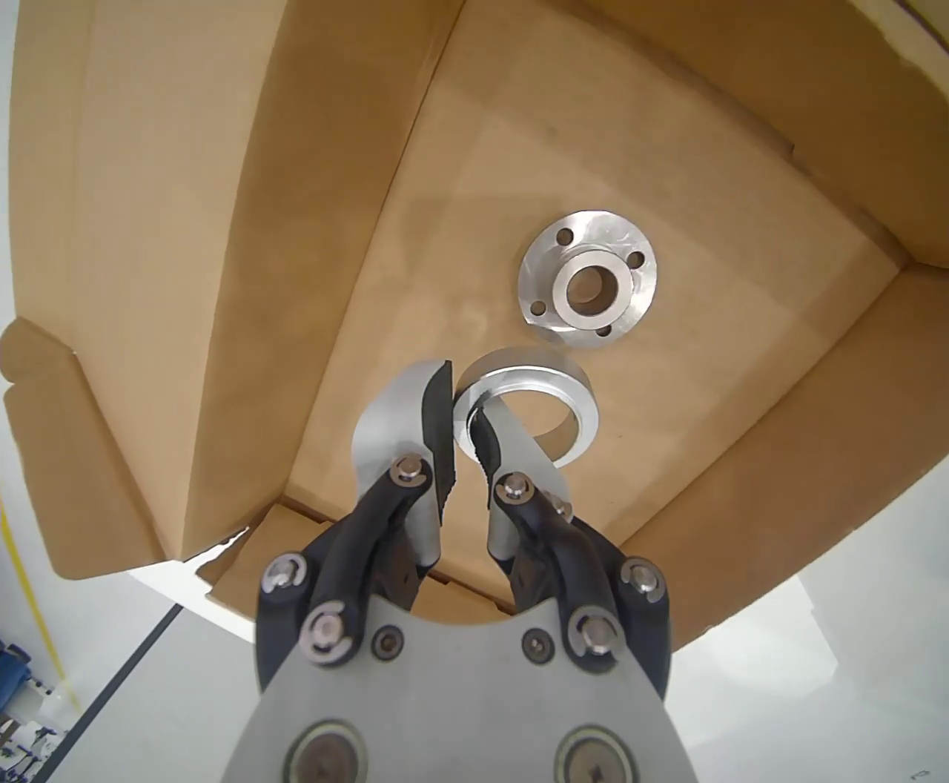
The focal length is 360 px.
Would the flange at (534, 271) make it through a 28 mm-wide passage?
no
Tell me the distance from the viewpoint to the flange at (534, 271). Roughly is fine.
about 147 mm
